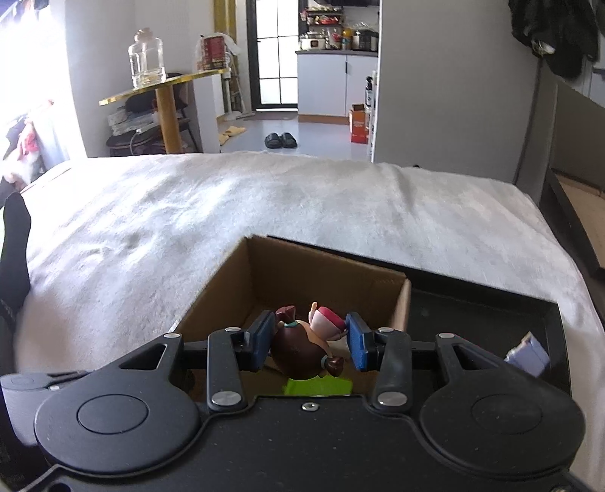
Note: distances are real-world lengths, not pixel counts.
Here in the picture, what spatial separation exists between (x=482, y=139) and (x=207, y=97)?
1671 millimetres

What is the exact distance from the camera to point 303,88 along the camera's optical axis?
7.691 ft

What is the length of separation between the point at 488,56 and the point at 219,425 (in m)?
1.644

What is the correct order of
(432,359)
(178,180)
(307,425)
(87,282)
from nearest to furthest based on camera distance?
(307,425), (432,359), (87,282), (178,180)

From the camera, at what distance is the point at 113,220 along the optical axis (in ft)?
1.573

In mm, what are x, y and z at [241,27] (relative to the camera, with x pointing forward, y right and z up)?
(2329, -761, 2449)

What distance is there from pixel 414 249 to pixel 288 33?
119.62 inches

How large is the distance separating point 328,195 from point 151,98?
145.2 centimetres

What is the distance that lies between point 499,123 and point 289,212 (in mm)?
1407

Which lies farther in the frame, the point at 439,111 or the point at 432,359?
the point at 439,111

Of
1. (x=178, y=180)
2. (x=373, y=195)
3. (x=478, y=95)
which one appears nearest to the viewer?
(x=373, y=195)

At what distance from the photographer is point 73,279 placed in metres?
0.339

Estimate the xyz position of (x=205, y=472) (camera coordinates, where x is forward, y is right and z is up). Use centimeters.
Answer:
(3.5, -1.8, -3.8)

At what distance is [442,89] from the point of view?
115.3cm

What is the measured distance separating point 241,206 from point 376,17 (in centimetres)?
280.1

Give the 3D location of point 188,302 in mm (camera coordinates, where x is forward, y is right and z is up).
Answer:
(311, -145, -63)

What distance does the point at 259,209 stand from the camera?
1.602ft

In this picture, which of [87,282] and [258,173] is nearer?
[87,282]

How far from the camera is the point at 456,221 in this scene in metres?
0.448

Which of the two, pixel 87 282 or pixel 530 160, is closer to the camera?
pixel 87 282

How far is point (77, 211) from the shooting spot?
523mm

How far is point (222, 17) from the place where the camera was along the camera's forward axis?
218.9cm

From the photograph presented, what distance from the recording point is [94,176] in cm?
69.3
